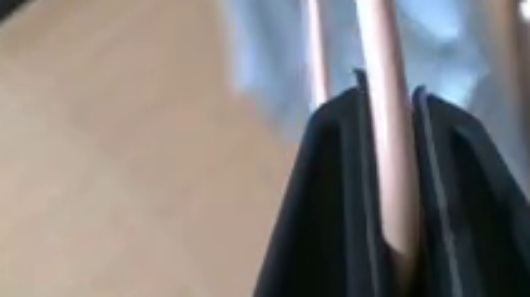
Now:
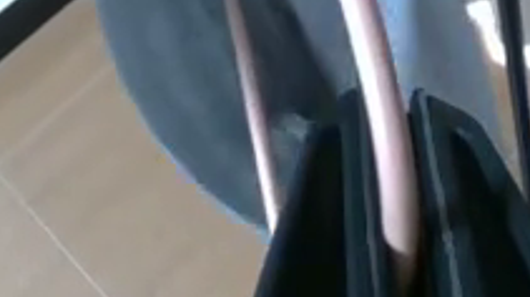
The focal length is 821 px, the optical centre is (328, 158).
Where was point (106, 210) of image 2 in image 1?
[139, 130]
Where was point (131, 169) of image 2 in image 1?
[165, 95]
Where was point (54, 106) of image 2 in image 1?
[96, 33]
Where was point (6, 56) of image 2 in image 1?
out of view
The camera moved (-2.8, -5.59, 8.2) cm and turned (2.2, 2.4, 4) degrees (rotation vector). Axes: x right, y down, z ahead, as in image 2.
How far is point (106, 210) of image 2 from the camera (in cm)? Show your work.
Same point in image 1: (139, 130)
Lens distortion: small
With the camera's turn undone = (139, 130) rotated by (-2.2, -2.4, -4) degrees = (102, 176)
Disparity in y = 176 - 210 = -34 px
Pixels from centre = 176 - 158 = 18 px
Depth = (focal length · move down - pixels from centre · move ahead) / disparity = (821 · (-5.59) - 18 · 8.2) / (-34) = (-4589.39 - 147.6) / (-34) = -4736.99 / (-34) = 139.3 cm
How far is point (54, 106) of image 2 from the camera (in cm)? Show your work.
Same point in image 1: (96, 33)
Lens distortion: small
With the camera's turn undone = (96, 33) rotated by (-2.2, -2.4, -4) degrees = (52, 81)
Disparity in y = 81 - 106 = -25 px
Pixels from centre = 81 - 158 = -77 px
Depth = (focal length · move down - pixels from centre · move ahead) / disparity = (821 · (-5.59) - (-77) · 8.2) / (-25) = (-4589.39 - (-631.4)) / (-25) = -3957.99 / (-25) = 158.3 cm
